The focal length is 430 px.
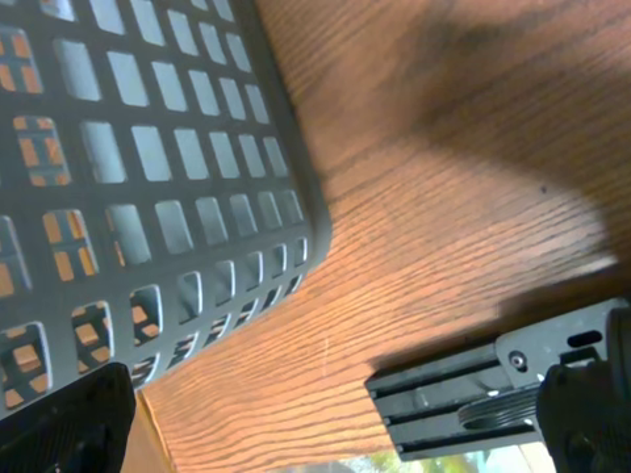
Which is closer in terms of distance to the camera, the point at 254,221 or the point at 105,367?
the point at 105,367

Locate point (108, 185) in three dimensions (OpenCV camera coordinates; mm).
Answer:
(-82, -20, 172)

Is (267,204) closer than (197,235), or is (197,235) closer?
(197,235)

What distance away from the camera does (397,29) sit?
260 millimetres

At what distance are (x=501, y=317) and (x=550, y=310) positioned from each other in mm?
28

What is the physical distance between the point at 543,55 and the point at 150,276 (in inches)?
8.58

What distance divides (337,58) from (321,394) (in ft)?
0.859

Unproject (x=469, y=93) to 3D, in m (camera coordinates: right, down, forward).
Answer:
(0.088, -0.081, 0.240)

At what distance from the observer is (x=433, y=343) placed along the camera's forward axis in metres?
0.283

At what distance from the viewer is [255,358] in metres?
0.399

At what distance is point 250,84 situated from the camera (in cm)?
27.5

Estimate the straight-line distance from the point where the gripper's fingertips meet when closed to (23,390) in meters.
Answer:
0.101

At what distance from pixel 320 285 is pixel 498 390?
0.486 ft

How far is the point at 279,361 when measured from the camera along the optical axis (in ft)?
1.250

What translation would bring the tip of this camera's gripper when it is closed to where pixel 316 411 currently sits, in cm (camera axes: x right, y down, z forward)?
(-0.2, 11.6, 26.9)

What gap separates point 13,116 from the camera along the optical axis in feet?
0.497

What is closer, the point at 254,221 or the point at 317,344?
the point at 254,221

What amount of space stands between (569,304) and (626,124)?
0.096 metres

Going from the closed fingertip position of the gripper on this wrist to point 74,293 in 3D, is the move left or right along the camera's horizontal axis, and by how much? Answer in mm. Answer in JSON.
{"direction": "left", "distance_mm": 87}

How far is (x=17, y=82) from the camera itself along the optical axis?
0.155 m

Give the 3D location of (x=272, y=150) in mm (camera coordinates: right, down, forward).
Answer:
(-27, -54, 271)

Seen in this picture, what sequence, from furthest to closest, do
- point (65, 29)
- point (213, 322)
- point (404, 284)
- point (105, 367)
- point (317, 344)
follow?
1. point (317, 344)
2. point (404, 284)
3. point (213, 322)
4. point (65, 29)
5. point (105, 367)

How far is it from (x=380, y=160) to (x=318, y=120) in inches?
2.30

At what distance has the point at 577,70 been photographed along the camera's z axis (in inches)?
8.11

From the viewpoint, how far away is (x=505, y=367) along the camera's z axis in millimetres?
227

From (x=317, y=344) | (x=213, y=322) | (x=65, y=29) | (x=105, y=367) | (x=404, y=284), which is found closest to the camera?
(x=105, y=367)

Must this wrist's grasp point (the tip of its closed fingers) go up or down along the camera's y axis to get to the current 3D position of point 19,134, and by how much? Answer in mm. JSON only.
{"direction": "up", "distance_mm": 69}
